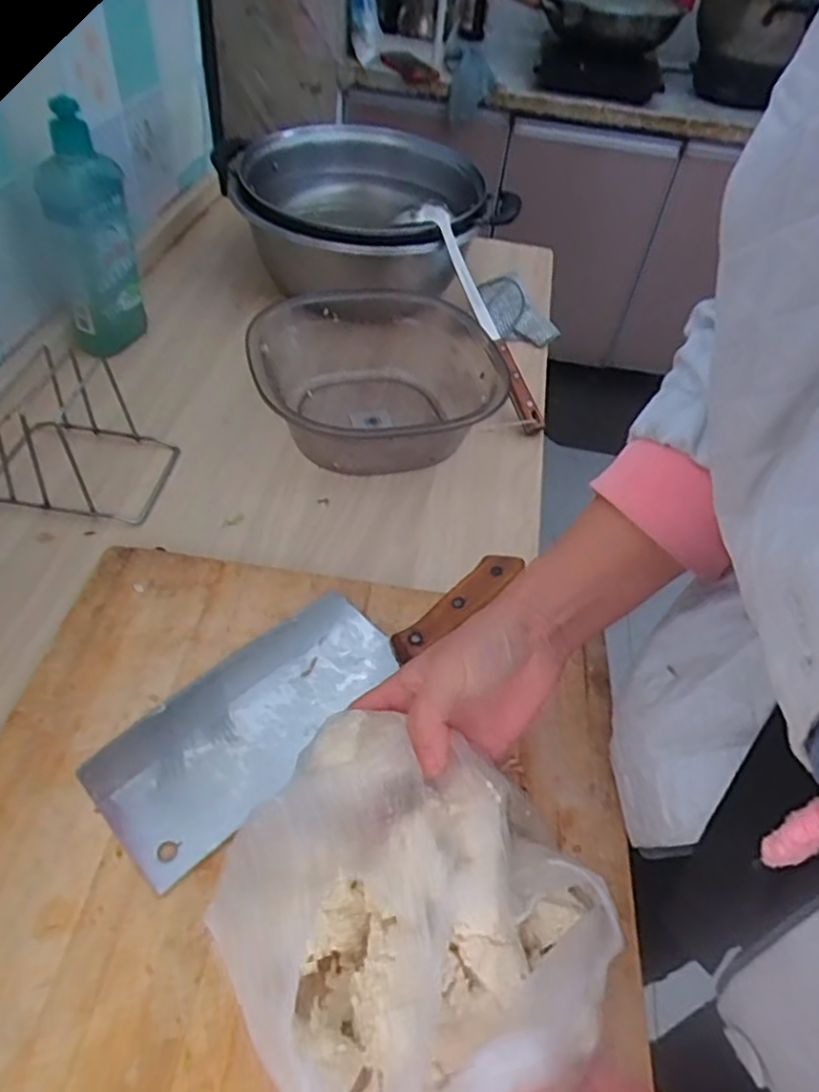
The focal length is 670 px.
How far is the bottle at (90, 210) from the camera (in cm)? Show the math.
Edge pixels: (55, 96), (125, 350)
Real span ≈ 24.4 cm
Span in the image = √((125 - 55)² + (350 - 96)²) = 263 px
Depth = focal length × real span / span in the image = 670 × 24.4 / 263 = 62.2 cm
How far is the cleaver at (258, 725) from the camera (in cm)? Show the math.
Edge pixels: (115, 835), (368, 618)
Real span ≈ 21.1 cm
Span in the image = √((368 - 115)² + (835 - 618)²) = 333 px
Depth = focal length × real span / span in the image = 670 × 21.1 / 333 = 42.5 cm
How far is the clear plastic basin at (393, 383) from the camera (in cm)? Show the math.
Edge pixels: (254, 383), (508, 383)
Real span ≈ 23.6 cm
Span in the image = 508 - 254 = 254 px
Depth = focal length × real span / span in the image = 670 × 23.6 / 254 = 62.3 cm
